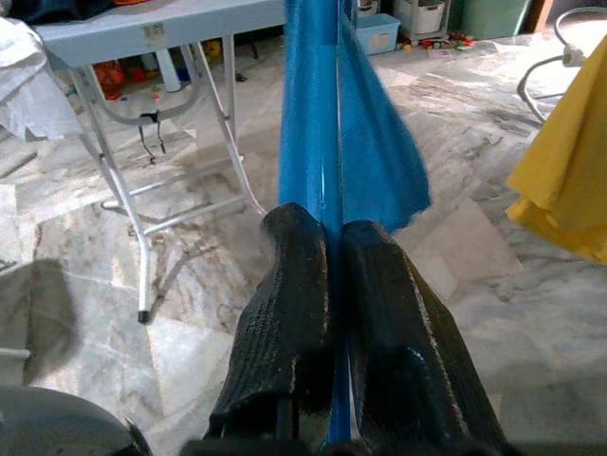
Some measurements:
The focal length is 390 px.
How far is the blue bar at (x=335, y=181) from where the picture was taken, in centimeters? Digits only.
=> 10.4
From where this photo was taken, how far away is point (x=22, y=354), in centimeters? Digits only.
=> 96.3
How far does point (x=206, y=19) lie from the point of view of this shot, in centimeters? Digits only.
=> 61.3
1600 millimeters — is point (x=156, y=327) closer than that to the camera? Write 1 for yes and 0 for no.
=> 1
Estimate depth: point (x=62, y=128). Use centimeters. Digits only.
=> 55.0
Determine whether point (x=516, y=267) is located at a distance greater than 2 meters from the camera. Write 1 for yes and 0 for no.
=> 0
